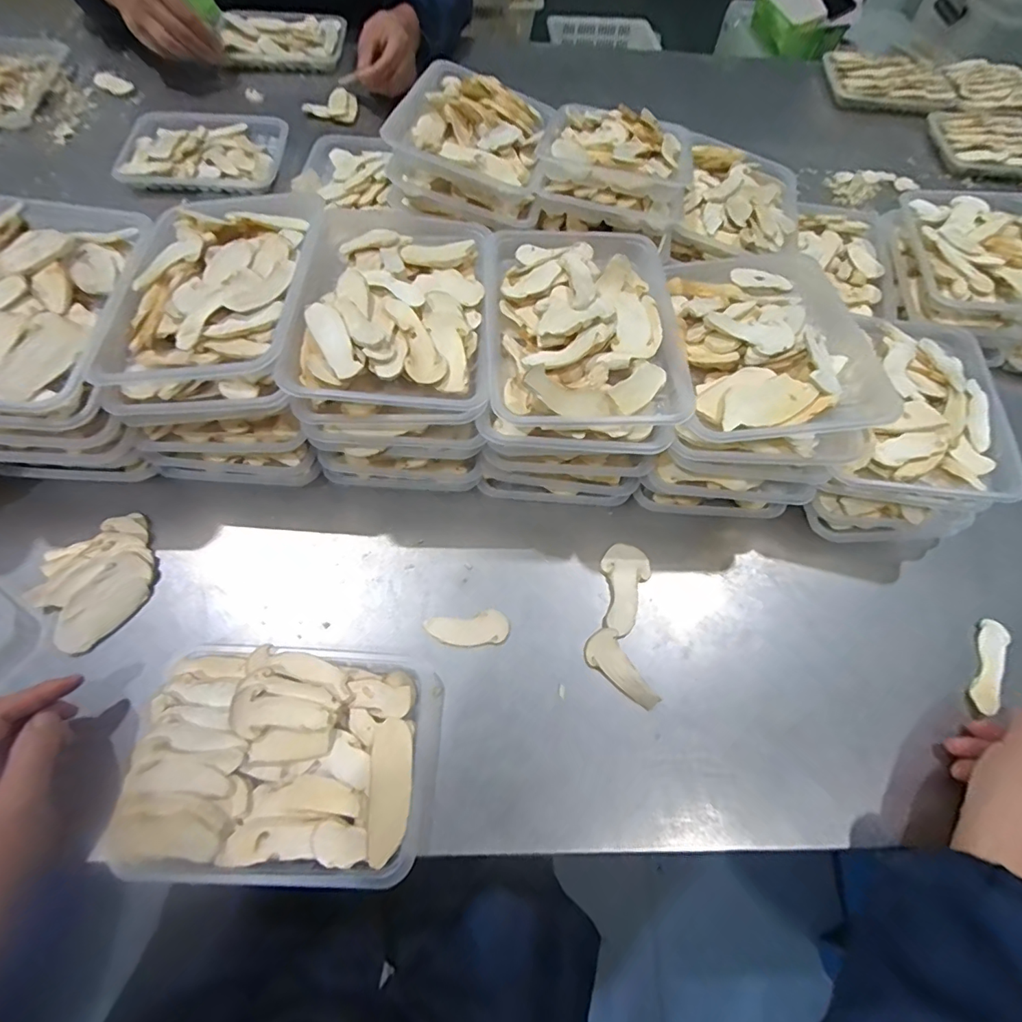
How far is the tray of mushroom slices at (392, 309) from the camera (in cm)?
36.5
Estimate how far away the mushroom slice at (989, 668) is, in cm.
39.4
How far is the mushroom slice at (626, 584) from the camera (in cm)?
40.4
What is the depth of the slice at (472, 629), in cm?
38.3
